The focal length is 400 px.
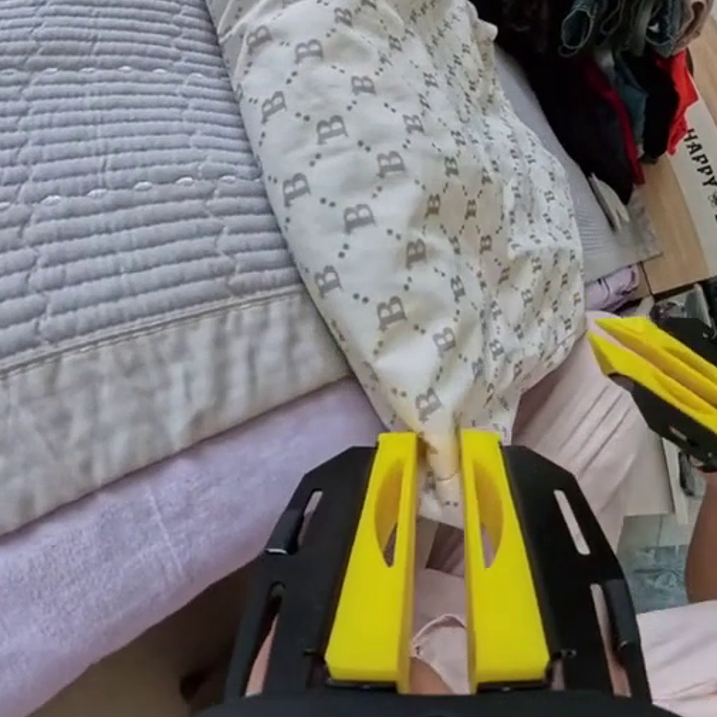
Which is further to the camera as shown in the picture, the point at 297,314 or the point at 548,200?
the point at 548,200

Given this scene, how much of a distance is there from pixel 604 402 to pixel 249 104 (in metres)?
0.386

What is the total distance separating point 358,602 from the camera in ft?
0.220

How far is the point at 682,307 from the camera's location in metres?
0.824

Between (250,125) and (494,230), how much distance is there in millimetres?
146

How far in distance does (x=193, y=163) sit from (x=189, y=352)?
0.083m

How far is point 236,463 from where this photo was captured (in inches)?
5.76

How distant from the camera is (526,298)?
0.828ft

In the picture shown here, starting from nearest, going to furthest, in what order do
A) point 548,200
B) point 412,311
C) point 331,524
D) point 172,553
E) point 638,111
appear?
1. point 331,524
2. point 172,553
3. point 412,311
4. point 548,200
5. point 638,111

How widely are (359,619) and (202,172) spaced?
0.175m

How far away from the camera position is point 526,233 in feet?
0.874

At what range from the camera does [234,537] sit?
5.41 inches

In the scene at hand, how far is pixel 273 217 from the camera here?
0.181 metres

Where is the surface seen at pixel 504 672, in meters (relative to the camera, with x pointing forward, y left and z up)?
(0.049, -0.022, -0.051)

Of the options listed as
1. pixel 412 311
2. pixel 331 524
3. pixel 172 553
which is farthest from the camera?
pixel 412 311

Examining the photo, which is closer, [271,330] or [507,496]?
[507,496]

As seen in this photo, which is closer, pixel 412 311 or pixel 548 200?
pixel 412 311

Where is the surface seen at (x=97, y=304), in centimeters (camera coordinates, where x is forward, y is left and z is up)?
(12.5, 9.0, 2.1)

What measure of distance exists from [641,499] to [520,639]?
38.77 inches

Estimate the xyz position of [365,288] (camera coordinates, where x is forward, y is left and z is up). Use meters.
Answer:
(0.162, -0.002, 0.028)

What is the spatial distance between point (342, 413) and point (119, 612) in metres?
0.120

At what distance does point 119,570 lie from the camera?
10.8cm

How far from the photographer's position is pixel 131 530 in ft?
0.380
